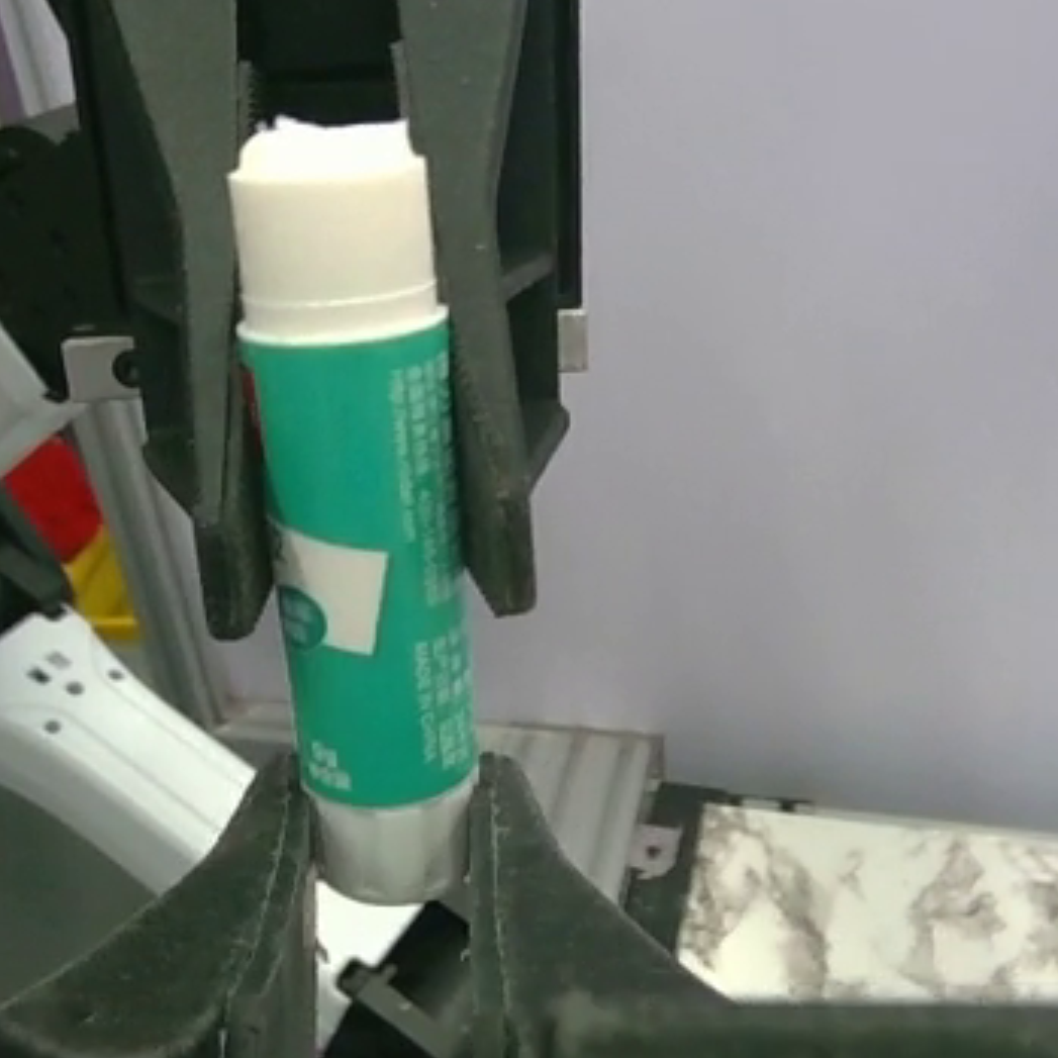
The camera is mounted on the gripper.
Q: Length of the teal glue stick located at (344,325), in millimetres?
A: I'd say 75 mm.
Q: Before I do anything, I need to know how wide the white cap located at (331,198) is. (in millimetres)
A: It's about 16 mm across.
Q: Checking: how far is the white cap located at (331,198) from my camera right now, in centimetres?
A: I'd estimate 9.4 cm.
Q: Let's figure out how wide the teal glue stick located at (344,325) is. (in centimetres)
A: 1.6 cm wide.
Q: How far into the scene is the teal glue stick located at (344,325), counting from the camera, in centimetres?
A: It's 9.8 cm away.
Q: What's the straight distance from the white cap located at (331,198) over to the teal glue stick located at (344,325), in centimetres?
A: Roughly 1.0 cm in a straight line.
